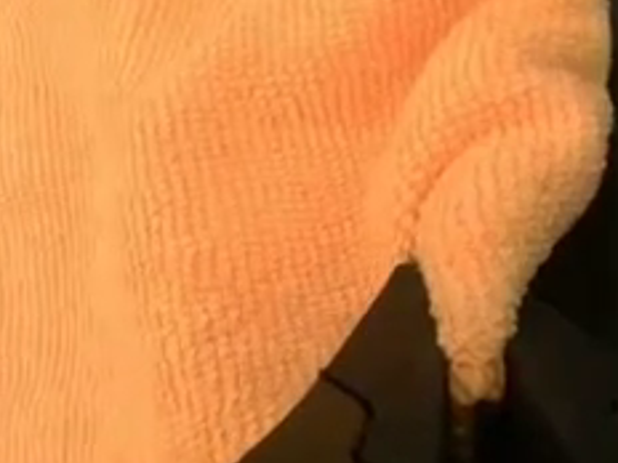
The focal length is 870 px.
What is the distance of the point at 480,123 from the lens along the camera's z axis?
113 millimetres

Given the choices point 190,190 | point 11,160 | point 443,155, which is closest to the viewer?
point 443,155

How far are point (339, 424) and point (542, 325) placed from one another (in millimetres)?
29

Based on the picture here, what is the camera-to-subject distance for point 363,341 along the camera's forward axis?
0.275 feet

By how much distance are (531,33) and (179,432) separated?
0.253 ft

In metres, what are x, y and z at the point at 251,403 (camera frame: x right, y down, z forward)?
(-0.008, 0.025, 0.129)

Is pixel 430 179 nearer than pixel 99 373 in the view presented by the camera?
Yes

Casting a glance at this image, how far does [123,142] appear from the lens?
147mm

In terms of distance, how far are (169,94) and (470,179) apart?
59 millimetres

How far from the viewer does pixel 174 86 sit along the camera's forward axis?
144mm

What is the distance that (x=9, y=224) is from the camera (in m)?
0.16

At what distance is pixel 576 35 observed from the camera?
11.8 centimetres

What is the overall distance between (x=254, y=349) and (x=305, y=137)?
3.3 cm

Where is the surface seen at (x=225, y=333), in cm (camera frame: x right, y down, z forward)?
(-1.2, 1.5, 13.2)

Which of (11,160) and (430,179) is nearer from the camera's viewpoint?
(430,179)

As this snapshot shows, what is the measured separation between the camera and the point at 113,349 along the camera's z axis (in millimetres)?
141

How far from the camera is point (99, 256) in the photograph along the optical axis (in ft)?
0.48

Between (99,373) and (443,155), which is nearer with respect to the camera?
(443,155)

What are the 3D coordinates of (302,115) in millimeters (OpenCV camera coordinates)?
(-1, -18, 136)

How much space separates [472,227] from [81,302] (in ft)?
0.25

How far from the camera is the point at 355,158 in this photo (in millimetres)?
132

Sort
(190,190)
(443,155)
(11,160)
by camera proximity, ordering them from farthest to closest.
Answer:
1. (11,160)
2. (190,190)
3. (443,155)
